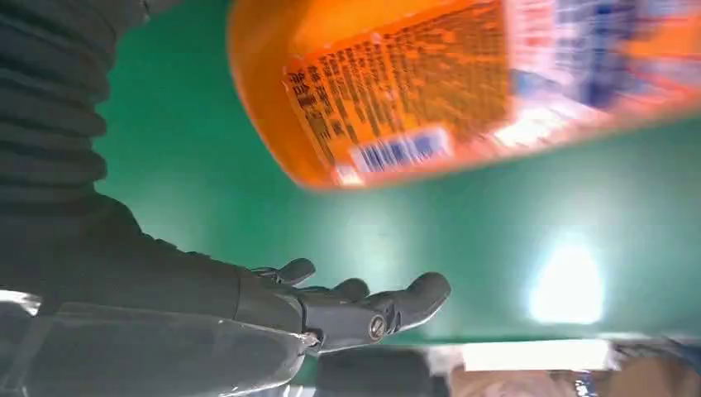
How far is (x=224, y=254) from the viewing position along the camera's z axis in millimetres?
395

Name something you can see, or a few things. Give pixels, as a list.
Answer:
- bottle (431, 83)

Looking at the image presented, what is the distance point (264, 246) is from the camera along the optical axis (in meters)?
0.361

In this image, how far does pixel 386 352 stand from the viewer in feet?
2.718

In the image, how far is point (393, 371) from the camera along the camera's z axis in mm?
803
